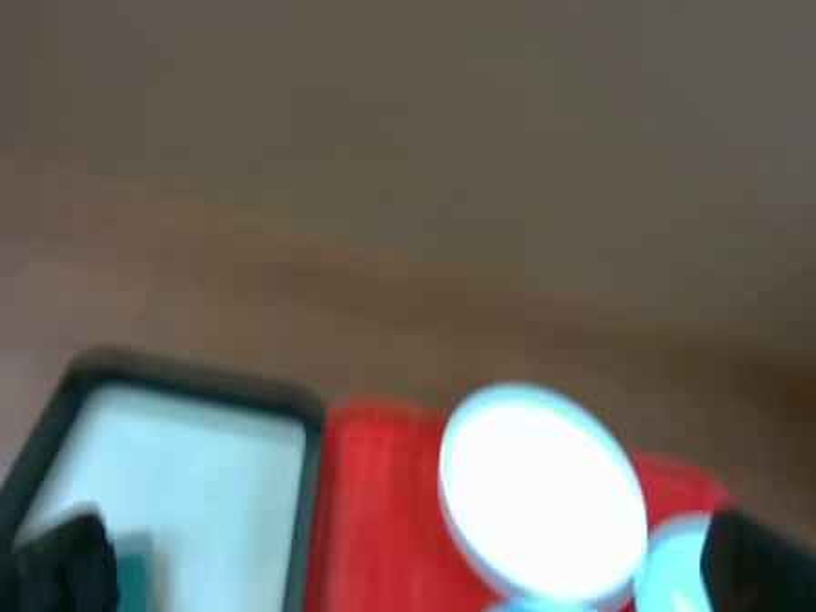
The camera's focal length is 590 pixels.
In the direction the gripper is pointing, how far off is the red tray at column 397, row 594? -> approximately 21.7 centimetres
